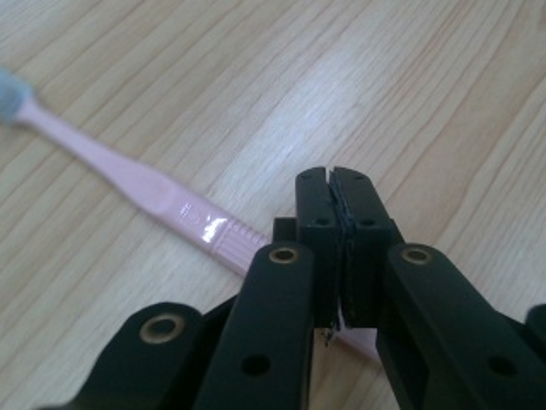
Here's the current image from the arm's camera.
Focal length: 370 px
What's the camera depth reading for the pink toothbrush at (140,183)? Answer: 0.117 m
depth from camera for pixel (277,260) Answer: 0.074 m
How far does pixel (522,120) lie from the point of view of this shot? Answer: 0.121 m
